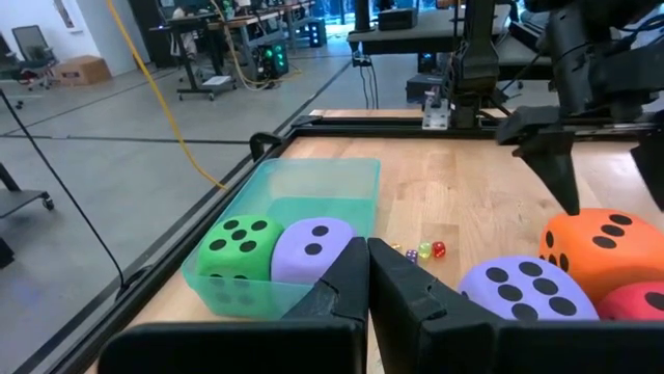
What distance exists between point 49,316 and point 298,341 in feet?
6.819

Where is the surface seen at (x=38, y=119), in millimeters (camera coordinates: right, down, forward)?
(-3887, -926, 4364)

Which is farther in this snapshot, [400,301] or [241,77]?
[241,77]

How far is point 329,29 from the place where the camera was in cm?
581.3

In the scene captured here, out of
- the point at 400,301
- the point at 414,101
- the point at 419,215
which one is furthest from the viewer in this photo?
the point at 414,101

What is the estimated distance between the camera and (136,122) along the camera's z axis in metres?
3.893

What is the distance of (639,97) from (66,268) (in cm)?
236.1

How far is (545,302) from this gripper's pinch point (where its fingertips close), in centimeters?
20.8

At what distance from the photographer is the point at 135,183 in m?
2.576

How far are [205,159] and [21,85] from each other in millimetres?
5395

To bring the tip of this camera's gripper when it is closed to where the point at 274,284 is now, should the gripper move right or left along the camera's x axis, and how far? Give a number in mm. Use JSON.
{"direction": "left", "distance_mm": 64}

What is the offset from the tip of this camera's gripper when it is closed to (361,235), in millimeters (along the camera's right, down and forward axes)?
(26, 41, 342)

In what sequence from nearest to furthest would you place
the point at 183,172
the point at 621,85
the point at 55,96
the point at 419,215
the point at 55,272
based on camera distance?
the point at 621,85 → the point at 419,215 → the point at 55,272 → the point at 183,172 → the point at 55,96

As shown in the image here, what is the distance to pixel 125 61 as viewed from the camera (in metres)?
5.880

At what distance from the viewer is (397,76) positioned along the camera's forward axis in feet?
12.835

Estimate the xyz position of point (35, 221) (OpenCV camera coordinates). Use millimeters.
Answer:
(-2036, 213, 2262)

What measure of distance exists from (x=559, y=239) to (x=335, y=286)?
1.022 ft

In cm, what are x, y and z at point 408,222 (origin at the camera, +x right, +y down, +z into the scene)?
(10.3, 4.5, 47.0)

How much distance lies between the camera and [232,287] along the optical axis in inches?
12.45

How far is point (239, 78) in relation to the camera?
15.641 feet

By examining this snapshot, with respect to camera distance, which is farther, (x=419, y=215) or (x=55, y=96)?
(x=55, y=96)

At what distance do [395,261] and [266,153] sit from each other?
62.5cm

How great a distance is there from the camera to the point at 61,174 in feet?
9.389

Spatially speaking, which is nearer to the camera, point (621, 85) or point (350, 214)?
point (621, 85)

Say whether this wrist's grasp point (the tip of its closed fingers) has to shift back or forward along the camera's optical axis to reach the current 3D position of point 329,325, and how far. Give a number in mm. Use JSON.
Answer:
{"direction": "back", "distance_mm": 74}

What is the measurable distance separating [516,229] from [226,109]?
3925 millimetres

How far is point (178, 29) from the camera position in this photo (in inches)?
160.31
